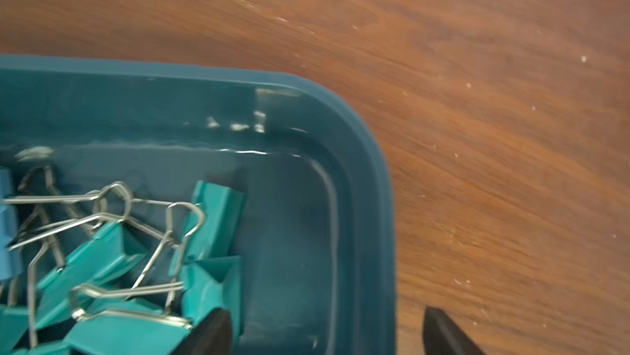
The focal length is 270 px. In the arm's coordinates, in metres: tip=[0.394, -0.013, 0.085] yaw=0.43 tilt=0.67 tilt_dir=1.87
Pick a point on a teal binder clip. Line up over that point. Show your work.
Teal binder clip: at (221, 201)
Going straight down, the gripper lands at: (312, 272)
Gap right in the image ≈ -0.052 m
Gap up in the image ≈ 0.038 m
Image right, in the arm's axes = (cos(yaw), sin(yaw)) = (cos(0.43), sin(0.43)) = (0.909, 0.417)
Image up, in the arm's axes = (-sin(yaw), cos(yaw)) = (-0.417, 0.909)
Move = gap right × image right + gap up × image up = -0.052 × (0.909, 0.417) + 0.038 × (-0.417, 0.909) = (-0.063, 0.013) m
Target = tip + move = (0.394, -0.013) + (-0.063, 0.013) = (0.331, 0.000) m
Distance to move = √((-0.063)² + 0.013²) = 0.064 m
Lined up before the move (within 0.02 m)? 0.064 ≥ 0.02, so no
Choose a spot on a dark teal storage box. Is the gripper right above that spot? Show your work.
Dark teal storage box: at (128, 120)
Going straight down, the gripper lands at: (312, 272)
Gap right in the image ≈ -0.102 m
Gap up in the image ≈ 0.078 m
Image right, in the arm's axes = (cos(yaw), sin(yaw)) = (cos(0.43), sin(0.43)) = (0.909, 0.417)
Image up, in the arm's axes = (-sin(yaw), cos(yaw)) = (-0.417, 0.909)
Move = gap right × image right + gap up × image up = -0.102 × (0.909, 0.417) + 0.078 × (-0.417, 0.909) = (-0.125, 0.028) m
Target = tip + move = (0.394, -0.013) + (-0.125, 0.028) = (0.269, 0.015) m
Distance to move = √((-0.125)² + 0.028²) = 0.128 m
Lined up (within 0.02 m)? 0.128 ≥ 0.02, so no
